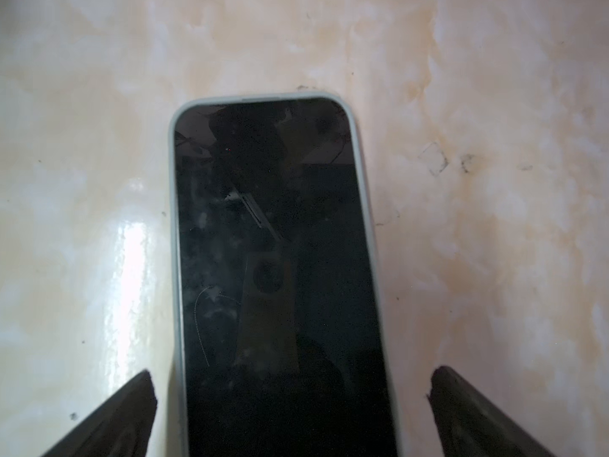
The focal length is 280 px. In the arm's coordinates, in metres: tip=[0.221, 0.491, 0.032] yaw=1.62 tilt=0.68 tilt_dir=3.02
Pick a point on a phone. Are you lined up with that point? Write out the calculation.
Phone: pixel (272, 244)
Going straight down, the gripper lands at: (293, 381)
Offset right in the image ≈ -0.009 m
Offset up in the image ≈ 0.045 m
Image right, in the arm's axes = (cos(yaw), sin(yaw)) = (cos(1.62), sin(1.62)) = (-0.049, 0.999)
Image up, in the arm's axes = (-sin(yaw), cos(yaw)) = (-0.999, -0.049)
Move = offset right · image right + offset up · image up = -0.009 · (-0.049, 0.999) + 0.045 · (-0.999, -0.049) = (-0.045, -0.011) m
Target = tip + move = (0.221, 0.491) + (-0.045, -0.011) = (0.176, 0.480) m
Distance to move = √((-0.045)² + (-0.011)²) = 0.046 m
Lined up (within 0.02 m)? 0.046 ≥ 0.02, so no
